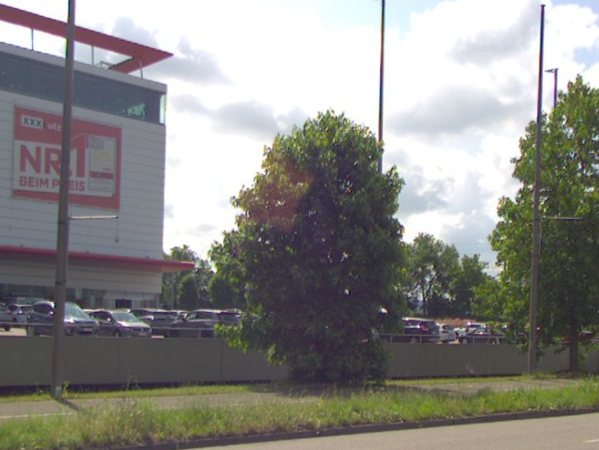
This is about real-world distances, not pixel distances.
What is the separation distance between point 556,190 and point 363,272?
39.2 ft

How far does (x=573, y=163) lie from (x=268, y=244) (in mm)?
15589

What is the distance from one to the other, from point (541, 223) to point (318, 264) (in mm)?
9526

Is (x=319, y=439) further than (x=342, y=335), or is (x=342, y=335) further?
(x=342, y=335)

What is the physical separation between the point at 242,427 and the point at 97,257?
218 feet

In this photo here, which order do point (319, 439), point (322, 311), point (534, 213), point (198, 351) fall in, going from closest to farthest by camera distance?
1. point (319, 439)
2. point (322, 311)
3. point (198, 351)
4. point (534, 213)

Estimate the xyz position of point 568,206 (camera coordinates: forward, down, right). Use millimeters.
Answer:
(27932, -507, 8671)

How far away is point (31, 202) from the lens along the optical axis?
7791 centimetres

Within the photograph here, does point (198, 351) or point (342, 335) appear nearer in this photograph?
point (342, 335)

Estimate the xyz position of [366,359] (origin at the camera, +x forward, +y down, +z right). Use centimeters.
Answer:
(2083, 323, 167)

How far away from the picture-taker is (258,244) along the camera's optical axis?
20.1 m

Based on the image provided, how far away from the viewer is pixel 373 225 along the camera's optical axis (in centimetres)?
2092

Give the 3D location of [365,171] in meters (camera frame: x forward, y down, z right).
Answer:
(20.42, -1.20, 1.55)

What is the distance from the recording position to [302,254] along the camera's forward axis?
68.7 ft

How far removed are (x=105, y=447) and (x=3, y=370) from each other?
12062mm

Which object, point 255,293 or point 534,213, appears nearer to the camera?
point 255,293

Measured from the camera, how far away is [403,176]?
71.5 ft

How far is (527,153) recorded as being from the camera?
3117cm

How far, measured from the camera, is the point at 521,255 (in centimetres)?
2964

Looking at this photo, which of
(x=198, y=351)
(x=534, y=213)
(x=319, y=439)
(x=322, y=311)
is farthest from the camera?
(x=534, y=213)

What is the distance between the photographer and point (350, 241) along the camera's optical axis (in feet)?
64.8

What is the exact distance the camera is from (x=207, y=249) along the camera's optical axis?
822 inches

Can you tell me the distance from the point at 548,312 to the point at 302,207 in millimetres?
13272
